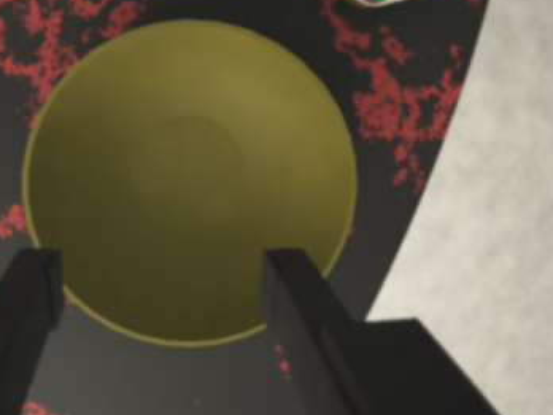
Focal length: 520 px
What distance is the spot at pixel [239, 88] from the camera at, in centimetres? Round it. 30 centimetres or so.
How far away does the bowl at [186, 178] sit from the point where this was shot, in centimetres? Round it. 32 centimetres from the camera.
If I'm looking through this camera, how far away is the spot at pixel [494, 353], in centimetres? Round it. I'd say 122 centimetres.
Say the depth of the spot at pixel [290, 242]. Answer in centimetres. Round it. The camera is 32 centimetres from the spot at pixel [290, 242].
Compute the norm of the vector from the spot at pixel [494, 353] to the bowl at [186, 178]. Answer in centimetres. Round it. Roughly 116 centimetres.
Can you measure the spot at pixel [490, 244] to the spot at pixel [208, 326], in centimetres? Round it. 98 centimetres or so.
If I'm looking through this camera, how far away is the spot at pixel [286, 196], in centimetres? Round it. Its depth is about 32 centimetres.
